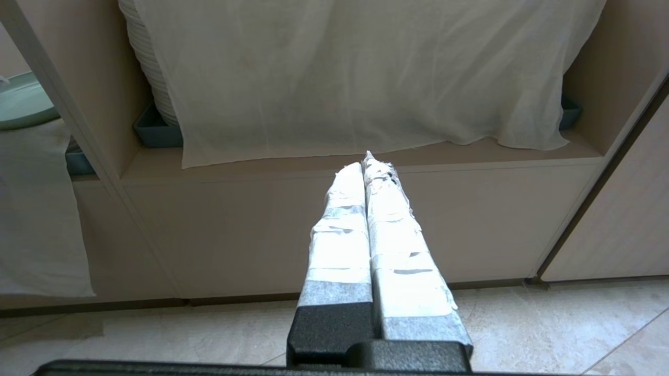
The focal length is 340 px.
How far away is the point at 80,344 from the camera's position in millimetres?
746

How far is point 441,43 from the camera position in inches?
19.68

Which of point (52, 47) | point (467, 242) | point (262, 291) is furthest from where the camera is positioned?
point (262, 291)

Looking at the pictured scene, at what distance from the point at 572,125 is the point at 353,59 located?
41.3 cm

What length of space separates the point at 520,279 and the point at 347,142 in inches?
21.08

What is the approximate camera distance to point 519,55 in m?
0.503

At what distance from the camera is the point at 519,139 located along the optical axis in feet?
1.805

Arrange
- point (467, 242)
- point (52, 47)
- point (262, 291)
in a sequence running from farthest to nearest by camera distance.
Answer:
point (262, 291)
point (467, 242)
point (52, 47)

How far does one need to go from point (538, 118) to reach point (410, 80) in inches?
8.54

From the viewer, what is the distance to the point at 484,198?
0.588 metres

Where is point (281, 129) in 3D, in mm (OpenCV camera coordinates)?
(-89, -100, 561)

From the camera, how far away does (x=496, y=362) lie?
66.9 centimetres

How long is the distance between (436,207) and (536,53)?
28.4 cm

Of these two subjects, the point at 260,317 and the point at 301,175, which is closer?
the point at 301,175

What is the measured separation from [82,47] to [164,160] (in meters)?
0.189

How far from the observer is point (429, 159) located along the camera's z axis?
0.545 m

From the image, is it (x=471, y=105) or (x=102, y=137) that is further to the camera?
(x=471, y=105)

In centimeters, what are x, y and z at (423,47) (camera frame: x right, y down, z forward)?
(13.2, -21.5, 50.2)

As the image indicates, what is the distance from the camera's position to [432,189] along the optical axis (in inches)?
22.32

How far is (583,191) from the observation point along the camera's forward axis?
1.931 feet

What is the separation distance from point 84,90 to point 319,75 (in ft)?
1.078

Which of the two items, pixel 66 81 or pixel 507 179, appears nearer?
pixel 66 81

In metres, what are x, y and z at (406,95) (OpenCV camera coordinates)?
(0.114, -0.151, 0.536)
